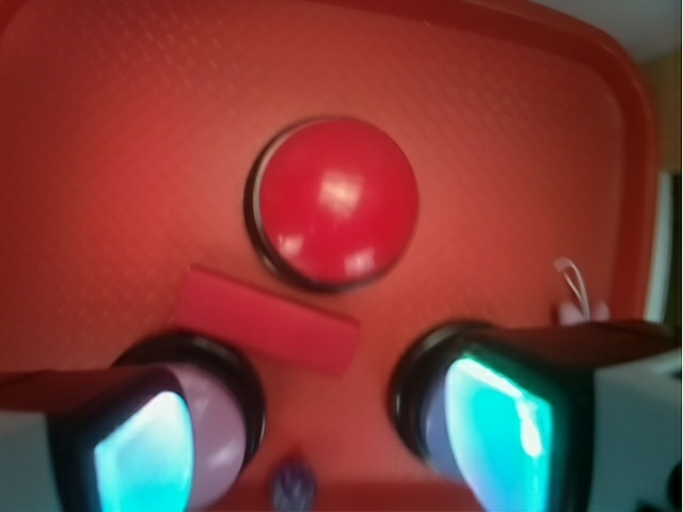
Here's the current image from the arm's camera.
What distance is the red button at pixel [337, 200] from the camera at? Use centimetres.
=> 15 centimetres
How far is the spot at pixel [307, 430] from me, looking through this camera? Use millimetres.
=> 192 millimetres
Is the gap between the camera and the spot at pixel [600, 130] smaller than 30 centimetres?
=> Yes
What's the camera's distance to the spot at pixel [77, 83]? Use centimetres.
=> 17 centimetres
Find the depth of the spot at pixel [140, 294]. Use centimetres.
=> 18 centimetres
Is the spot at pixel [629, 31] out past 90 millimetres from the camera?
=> Yes
